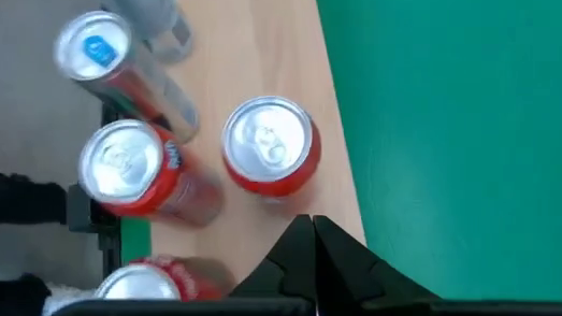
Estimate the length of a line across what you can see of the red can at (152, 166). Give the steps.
Real size ≈ 5.6 cm
Edges: (146, 216), (158, 128)
Apparent size = √((158 - 146)² + (216 - 128)²) = 89 px
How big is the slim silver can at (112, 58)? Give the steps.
Real size ≈ 13.1 cm
Edges: (64, 26), (197, 116)
Apparent size = √((197 - 64)² + (116 - 26)²) = 161 px
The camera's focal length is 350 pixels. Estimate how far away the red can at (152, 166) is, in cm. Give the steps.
Depth = focal length × real size / apparent size = 350 × 5.6 / 89 = 22.0 cm
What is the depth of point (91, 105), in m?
1.323
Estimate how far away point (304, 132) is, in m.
0.205
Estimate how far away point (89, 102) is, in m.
1.329
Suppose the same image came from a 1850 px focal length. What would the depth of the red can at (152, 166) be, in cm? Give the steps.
Depth = focal length × real size / apparent size = 1850 × 5.6 / 89 = 116.4 cm
